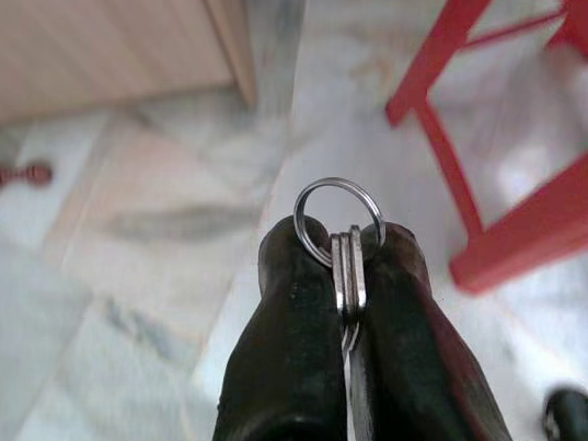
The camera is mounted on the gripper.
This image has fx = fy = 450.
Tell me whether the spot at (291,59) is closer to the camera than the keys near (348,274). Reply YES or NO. NO
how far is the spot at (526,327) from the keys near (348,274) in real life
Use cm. Estimated: 64.3 cm.
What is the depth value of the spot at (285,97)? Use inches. I'd estimate 29.9 in.
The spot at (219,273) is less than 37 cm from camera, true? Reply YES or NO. NO
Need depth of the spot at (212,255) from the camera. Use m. Approximately 0.693 m.
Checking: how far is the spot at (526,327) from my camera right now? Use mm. Approximately 617 mm.
